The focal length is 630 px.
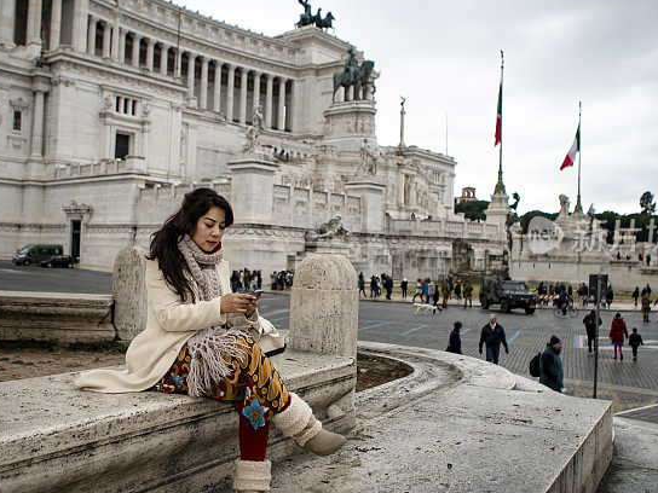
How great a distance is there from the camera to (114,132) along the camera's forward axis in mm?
43618

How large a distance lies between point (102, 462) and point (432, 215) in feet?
180

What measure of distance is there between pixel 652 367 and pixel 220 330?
13772 mm

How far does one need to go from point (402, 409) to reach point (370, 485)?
2162 millimetres

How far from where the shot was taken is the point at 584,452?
4612 millimetres

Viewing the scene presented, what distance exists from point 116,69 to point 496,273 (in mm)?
29890

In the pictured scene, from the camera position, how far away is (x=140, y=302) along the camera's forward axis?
7.92m

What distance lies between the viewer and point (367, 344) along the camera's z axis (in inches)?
417

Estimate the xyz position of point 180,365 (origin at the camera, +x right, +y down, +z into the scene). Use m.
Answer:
(-0.80, 0.65, 3.39)

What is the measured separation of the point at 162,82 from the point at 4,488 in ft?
155

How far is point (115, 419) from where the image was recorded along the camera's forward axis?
288cm

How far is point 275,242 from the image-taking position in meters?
32.7

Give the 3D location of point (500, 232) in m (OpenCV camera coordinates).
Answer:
(13.16, -1.08, 48.62)

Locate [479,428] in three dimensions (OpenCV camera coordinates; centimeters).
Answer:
(121, 146, 511)

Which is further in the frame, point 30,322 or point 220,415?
point 30,322

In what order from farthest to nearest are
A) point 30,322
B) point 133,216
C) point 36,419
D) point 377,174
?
1. point 377,174
2. point 133,216
3. point 30,322
4. point 36,419

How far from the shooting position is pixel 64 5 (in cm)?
5413

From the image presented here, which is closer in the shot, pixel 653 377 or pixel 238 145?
pixel 653 377

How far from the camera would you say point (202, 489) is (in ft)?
11.7

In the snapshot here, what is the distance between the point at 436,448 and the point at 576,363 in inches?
444

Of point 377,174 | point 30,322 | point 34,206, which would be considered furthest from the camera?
point 377,174

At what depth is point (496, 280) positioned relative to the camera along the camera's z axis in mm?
28626

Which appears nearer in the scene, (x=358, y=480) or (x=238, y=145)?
(x=358, y=480)
